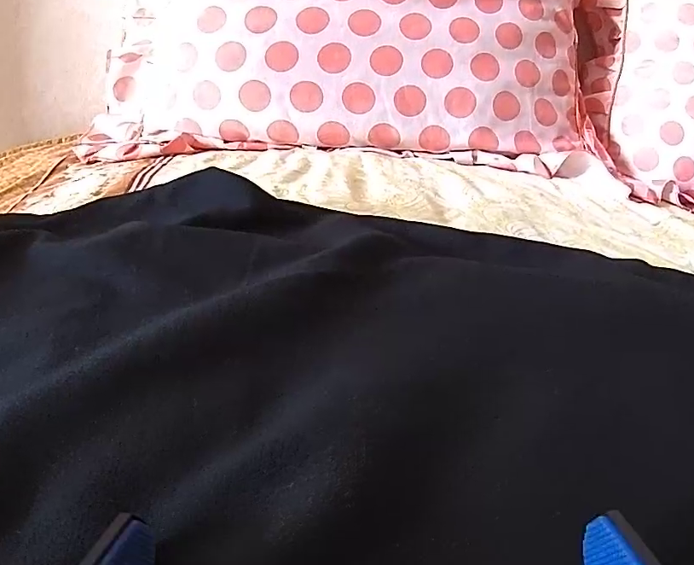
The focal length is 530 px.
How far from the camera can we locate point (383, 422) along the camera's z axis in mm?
152

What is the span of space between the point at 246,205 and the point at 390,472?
0.165 meters

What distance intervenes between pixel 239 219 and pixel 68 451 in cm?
15.0

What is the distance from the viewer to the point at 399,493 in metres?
0.128

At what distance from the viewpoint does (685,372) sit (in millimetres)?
184

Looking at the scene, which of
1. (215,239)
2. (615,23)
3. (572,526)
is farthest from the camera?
(615,23)

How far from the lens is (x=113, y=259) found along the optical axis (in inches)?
8.18

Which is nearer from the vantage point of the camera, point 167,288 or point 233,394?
point 233,394

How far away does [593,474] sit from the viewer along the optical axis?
138 mm

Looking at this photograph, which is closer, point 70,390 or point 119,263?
point 70,390

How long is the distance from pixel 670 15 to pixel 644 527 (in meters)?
0.556

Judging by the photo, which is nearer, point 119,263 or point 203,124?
point 119,263

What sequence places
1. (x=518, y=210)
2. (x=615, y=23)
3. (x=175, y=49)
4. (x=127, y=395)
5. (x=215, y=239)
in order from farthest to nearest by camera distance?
(x=615, y=23) > (x=175, y=49) > (x=518, y=210) > (x=215, y=239) > (x=127, y=395)

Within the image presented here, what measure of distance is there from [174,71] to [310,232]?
296 mm

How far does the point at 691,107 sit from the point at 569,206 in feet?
0.778

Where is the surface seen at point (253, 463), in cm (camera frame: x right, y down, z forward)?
(-2.5, 4.7, 13.1)

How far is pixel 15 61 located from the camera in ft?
1.742

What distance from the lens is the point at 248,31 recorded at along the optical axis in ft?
1.387

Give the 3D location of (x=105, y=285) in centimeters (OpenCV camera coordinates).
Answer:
(-9.7, -0.2, 19.6)

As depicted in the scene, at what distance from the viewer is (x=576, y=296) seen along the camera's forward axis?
213 millimetres

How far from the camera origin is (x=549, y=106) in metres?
0.467

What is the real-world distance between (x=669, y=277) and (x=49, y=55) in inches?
26.73

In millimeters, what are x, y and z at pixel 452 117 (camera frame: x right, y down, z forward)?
(92, -152, 453)
